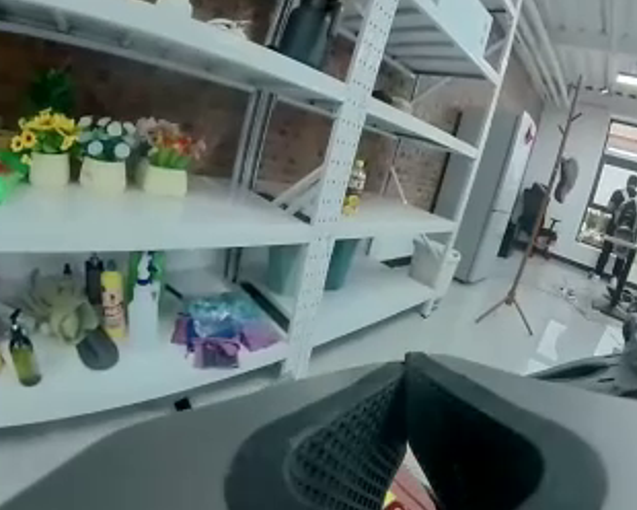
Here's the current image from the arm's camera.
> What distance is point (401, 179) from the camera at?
7.3 ft
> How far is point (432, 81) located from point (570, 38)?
7.6 ft
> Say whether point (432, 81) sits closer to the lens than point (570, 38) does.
Yep
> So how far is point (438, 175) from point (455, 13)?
5.4 ft
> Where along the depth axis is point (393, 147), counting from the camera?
6.2 ft
